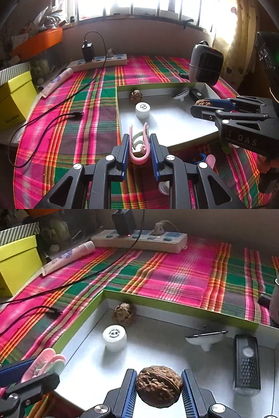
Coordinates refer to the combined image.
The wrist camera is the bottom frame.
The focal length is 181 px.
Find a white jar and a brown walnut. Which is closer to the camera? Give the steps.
White jar: pixel (115, 337), depth ≈ 19.8 cm
Brown walnut: pixel (158, 386), depth ≈ 10.2 cm
Depths: 10.2 < 19.8
Closer: brown walnut
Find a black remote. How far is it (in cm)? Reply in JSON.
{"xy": [246, 365], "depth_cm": 16.0}
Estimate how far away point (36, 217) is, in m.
0.38
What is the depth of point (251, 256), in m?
0.36
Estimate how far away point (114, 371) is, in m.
0.19
